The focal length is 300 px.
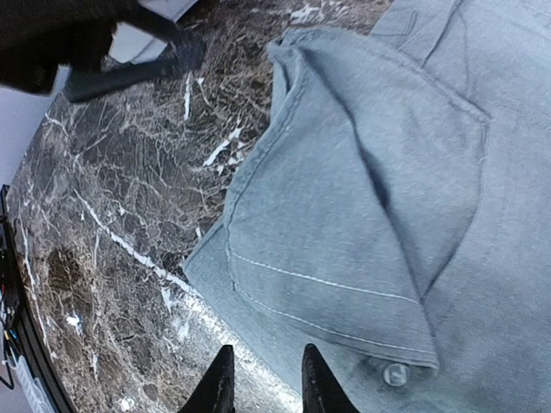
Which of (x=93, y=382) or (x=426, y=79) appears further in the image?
(x=93, y=382)

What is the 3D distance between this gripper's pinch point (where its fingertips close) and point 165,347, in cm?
13.8

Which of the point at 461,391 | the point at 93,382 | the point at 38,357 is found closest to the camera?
the point at 461,391

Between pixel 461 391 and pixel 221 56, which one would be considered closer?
pixel 461 391

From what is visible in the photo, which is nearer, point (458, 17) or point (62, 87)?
point (458, 17)

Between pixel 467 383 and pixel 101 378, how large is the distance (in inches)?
11.35

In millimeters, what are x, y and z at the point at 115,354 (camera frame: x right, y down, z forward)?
(-134, 130, 214)

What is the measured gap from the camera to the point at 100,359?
0.723ft

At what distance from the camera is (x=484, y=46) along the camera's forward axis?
13.8 centimetres

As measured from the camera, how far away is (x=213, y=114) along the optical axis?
0.757 ft

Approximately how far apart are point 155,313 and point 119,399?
10.1 cm

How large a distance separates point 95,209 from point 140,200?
0.071 m

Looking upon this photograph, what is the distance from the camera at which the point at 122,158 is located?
26.8 cm

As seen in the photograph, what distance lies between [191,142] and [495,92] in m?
0.226

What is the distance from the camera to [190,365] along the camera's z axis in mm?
184

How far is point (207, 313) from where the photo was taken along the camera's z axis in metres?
0.189

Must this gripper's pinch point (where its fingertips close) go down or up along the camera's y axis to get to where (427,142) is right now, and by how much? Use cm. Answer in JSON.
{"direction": "up", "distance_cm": 8.7}

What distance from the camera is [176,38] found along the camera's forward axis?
0.415ft

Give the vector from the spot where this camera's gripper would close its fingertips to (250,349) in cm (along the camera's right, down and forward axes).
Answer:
(-1.1, 3.5, 7.1)

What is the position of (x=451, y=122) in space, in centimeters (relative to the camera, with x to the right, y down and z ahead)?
(10.4, -4.8, 14.0)

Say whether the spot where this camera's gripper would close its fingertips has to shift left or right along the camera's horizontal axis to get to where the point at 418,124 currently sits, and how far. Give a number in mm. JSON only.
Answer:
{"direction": "right", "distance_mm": 84}

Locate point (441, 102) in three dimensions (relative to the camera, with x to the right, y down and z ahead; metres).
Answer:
(0.100, -0.060, 0.142)

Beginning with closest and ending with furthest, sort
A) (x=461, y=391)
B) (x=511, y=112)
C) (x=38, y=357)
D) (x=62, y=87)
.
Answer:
(x=461, y=391), (x=511, y=112), (x=38, y=357), (x=62, y=87)

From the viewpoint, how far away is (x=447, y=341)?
4.46 inches

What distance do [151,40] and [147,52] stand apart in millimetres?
16

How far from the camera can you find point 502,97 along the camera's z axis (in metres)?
0.133

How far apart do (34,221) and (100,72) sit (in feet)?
1.114
